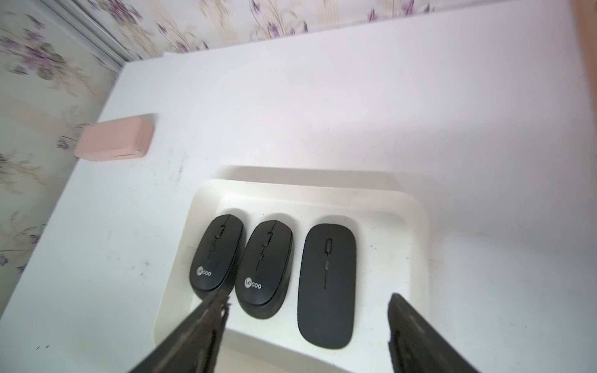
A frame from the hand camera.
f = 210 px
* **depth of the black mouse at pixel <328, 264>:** 21.8 centimeters
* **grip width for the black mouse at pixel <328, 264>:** 5.7 centimeters
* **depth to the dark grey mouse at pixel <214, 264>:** 24.5 centimeters
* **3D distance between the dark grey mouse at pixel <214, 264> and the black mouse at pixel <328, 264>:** 13.3 centimeters
